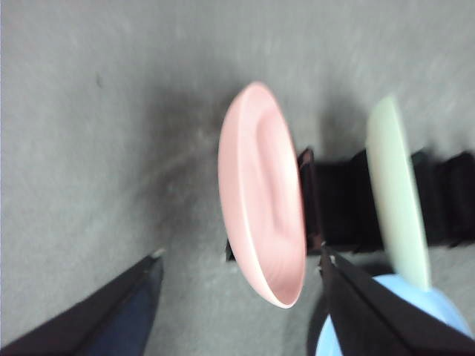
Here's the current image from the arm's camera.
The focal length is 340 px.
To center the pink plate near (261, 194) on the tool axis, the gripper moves 0.7 inches to the right and 2.9 inches down.
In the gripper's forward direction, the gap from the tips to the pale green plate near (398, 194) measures 5.5 inches.
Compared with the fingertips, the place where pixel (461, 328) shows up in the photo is lower.
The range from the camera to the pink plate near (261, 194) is 14.4 inches.
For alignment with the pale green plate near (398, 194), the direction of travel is right.
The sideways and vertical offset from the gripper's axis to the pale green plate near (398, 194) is 4.8 inches to the right and 1.3 inches down.
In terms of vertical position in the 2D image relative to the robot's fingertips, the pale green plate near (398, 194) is further up.
